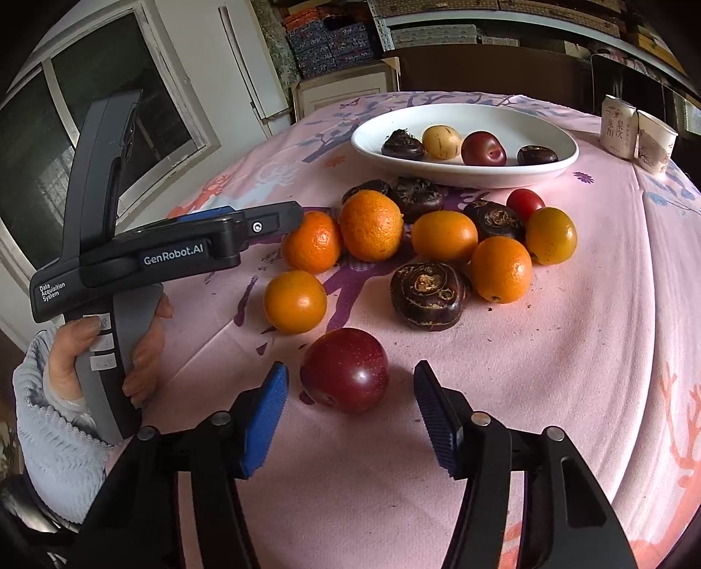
Operator: Can the hand, opened 9 cm, get around the dark chestnut at (427, 293)? True or false?
Robot: true
Operator: Camera distance of the red cherry tomato at (524, 202)? Answer in a sentence.
Robot: The red cherry tomato at (524, 202) is at a depth of 15 cm.
Operator: How long would a straight line from the dark chestnut at (427, 293) to the yellow fruit at (551, 233) be? Answer in a sentence.
Robot: A string stretched from the dark chestnut at (427, 293) to the yellow fruit at (551, 233) would measure 9 cm.
